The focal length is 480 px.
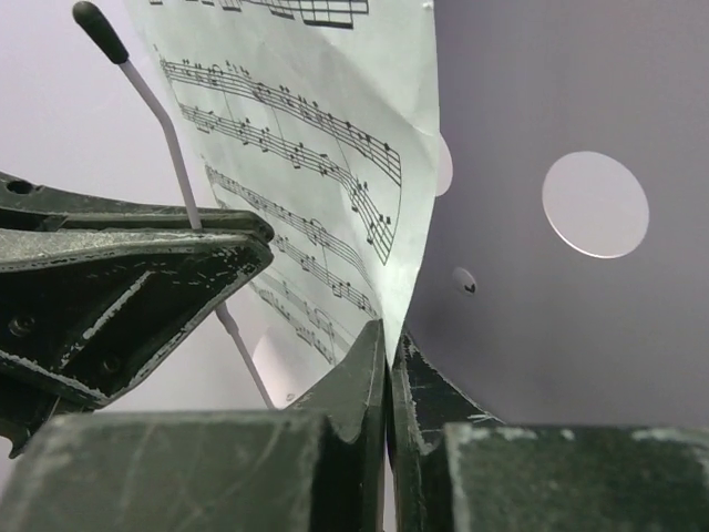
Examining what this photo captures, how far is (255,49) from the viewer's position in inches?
5.59

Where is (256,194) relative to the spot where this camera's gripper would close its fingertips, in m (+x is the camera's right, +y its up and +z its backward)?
(-0.048, 0.056, -0.047)

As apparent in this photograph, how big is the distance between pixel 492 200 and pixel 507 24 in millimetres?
39

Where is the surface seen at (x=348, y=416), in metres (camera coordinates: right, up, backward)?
(-0.001, -0.024, -0.076)

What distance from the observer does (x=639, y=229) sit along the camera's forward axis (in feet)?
0.267

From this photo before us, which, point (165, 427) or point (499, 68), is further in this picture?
point (499, 68)

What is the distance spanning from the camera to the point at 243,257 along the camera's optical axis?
0.534ft

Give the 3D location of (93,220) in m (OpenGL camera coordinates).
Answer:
(-0.083, 0.015, -0.159)

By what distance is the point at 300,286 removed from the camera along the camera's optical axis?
198 millimetres

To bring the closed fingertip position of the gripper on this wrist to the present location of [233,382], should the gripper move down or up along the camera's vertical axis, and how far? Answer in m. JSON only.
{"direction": "down", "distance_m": 0.150}

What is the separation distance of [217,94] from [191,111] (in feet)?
0.114

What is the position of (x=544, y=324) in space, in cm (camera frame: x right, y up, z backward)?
(4.7, -1.4, -11.5)

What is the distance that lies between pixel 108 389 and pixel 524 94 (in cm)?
16.6

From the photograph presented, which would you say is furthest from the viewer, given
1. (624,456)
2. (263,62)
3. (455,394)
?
(263,62)

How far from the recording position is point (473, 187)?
0.380ft

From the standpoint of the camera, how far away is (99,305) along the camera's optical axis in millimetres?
161

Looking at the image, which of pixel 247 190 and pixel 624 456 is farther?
pixel 247 190

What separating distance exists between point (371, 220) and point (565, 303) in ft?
0.169

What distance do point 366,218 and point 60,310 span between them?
10.5cm

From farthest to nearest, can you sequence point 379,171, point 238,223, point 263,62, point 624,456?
point 238,223 > point 263,62 > point 379,171 > point 624,456

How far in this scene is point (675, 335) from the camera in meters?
0.084

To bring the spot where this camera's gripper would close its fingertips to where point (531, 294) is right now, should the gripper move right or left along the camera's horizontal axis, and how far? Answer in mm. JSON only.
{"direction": "right", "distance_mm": 33}

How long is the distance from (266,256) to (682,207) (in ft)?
0.404

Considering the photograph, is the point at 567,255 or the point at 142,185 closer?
the point at 567,255

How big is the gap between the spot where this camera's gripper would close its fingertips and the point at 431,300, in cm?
2.8

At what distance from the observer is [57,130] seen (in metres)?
0.458

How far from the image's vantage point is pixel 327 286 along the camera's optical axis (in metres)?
0.175
